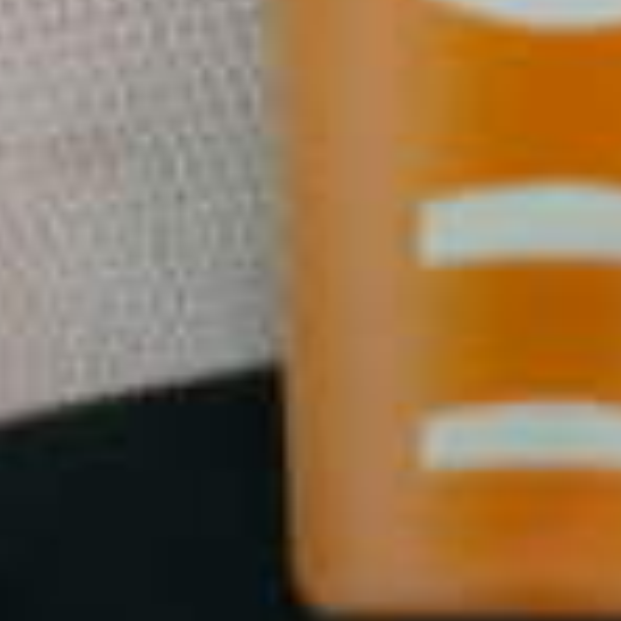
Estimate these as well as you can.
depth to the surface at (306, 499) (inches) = 4
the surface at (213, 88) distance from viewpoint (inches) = 4
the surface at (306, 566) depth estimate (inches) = 4
